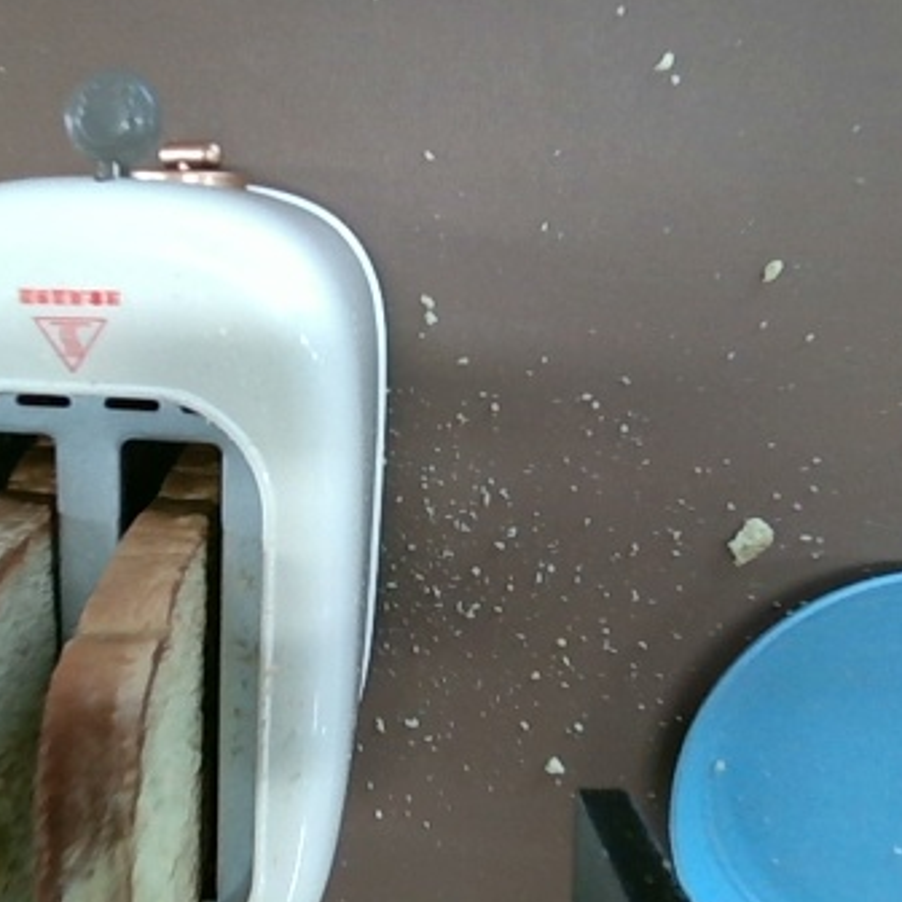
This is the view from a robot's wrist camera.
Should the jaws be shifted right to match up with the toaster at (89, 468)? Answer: Nope
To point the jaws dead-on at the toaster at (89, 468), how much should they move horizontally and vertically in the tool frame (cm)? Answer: left 5 and up 4
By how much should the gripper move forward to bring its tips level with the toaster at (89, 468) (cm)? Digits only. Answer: 10
